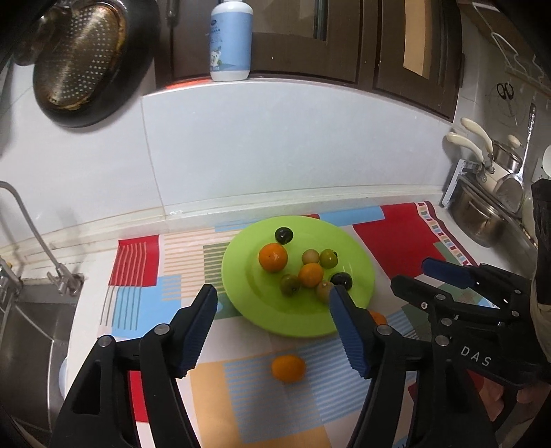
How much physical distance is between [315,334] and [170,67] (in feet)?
1.422

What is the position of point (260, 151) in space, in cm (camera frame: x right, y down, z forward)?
(-2.0, -12.7, 30.8)

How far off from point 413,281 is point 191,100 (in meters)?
0.319

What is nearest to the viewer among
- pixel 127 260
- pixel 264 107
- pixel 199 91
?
pixel 199 91

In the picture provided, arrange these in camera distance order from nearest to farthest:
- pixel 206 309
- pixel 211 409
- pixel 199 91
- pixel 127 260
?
pixel 206 309
pixel 211 409
pixel 199 91
pixel 127 260

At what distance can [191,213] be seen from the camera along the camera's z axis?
33.9 centimetres

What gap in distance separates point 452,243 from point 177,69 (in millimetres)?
659

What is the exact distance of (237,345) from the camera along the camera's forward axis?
0.221 metres

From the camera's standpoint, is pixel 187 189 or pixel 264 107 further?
pixel 187 189

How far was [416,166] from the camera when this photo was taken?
0.404 meters

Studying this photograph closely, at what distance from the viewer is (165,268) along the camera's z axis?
29.9 centimetres

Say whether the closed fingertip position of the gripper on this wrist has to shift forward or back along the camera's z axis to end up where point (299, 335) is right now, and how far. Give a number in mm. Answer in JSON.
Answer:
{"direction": "forward", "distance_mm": 86}

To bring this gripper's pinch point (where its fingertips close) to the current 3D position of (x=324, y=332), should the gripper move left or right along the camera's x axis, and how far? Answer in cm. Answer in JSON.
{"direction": "right", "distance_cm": 5.9}

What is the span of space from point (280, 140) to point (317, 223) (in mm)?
155

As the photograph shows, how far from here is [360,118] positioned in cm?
30.2

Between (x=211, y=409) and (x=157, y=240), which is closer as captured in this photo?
(x=211, y=409)

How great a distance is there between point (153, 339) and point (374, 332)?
3.47 inches

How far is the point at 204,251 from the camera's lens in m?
0.328

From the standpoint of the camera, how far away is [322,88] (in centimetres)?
25.8

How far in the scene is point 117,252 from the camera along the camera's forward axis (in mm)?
294

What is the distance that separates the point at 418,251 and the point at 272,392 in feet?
1.187

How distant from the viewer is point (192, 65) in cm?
23.8

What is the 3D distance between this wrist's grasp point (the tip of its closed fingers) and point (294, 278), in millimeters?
138

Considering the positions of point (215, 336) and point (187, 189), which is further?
point (187, 189)

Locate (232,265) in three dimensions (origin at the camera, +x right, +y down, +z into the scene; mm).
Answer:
(-57, 44, 291)

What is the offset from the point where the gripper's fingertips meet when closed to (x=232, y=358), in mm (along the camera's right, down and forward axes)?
(-46, 107, 77)

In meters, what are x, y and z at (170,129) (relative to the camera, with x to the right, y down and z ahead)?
(-0.145, -0.146, 0.246)
